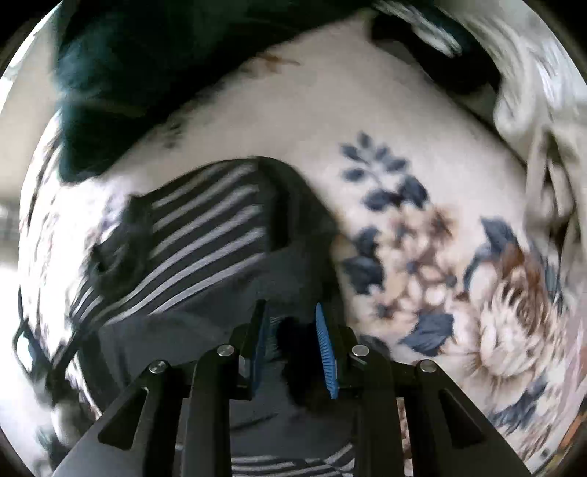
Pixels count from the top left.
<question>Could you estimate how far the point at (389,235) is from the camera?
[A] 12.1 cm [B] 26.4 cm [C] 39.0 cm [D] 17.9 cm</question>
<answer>[D]</answer>
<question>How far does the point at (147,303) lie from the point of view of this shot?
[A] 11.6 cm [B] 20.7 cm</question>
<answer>[B]</answer>
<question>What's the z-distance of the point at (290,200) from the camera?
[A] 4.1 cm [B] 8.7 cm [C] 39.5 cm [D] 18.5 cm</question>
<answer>[D]</answer>
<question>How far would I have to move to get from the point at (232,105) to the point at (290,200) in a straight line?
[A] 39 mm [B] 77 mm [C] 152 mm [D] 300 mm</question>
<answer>[C]</answer>
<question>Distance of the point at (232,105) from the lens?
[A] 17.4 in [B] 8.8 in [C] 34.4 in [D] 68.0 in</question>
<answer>[B]</answer>
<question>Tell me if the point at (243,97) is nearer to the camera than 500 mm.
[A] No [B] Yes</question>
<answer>[B]</answer>
